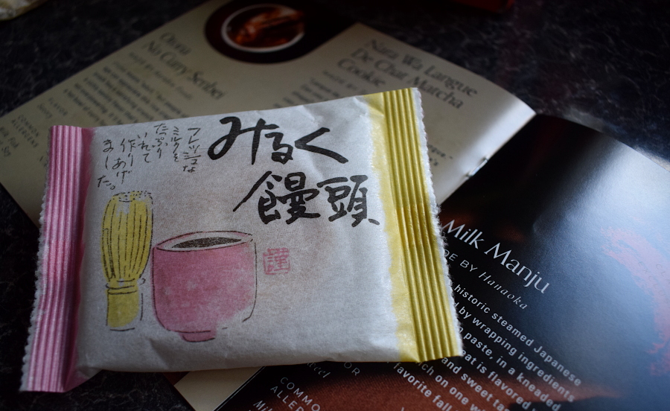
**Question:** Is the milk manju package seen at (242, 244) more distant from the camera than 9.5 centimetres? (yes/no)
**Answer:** Yes

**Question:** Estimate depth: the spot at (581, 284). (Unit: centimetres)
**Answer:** 15.3

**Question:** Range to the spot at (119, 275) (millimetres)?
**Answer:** 139

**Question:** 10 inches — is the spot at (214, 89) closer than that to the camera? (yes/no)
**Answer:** Yes

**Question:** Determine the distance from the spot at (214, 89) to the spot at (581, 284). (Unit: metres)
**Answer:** 0.139

